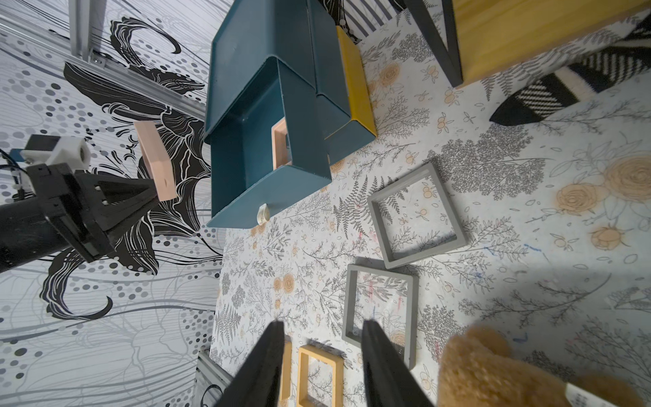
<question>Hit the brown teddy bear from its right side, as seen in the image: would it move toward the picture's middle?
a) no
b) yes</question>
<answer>b) yes</answer>
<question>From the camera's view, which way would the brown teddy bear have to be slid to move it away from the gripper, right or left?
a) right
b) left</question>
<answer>a) right</answer>
